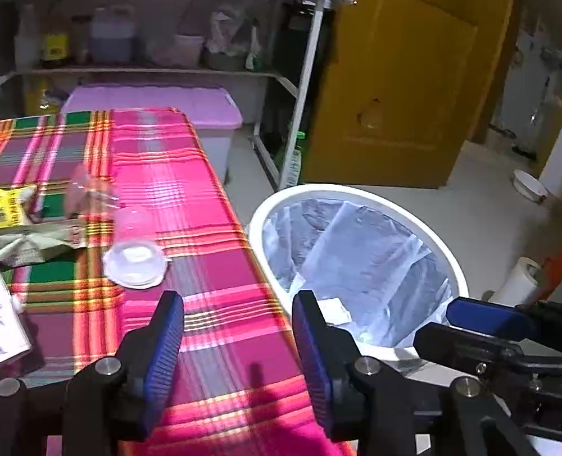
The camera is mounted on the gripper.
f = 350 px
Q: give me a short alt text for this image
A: Robot gripper beside a plaid-covered table and a lined white bin.
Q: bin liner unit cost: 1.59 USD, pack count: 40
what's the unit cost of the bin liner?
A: The bin liner's unit cost is 1.59 USD.
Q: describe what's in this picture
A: Black gripper fingers reach over a table with a plaid cloth and a few small items on it, next to a white bin with a clear liner, with shelves and a brown door behind.
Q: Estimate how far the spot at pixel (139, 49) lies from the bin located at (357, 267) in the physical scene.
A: 1.07 m
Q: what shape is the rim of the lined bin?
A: The bin's rim is round.
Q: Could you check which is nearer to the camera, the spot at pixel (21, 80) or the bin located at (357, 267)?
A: The bin located at (357, 267)
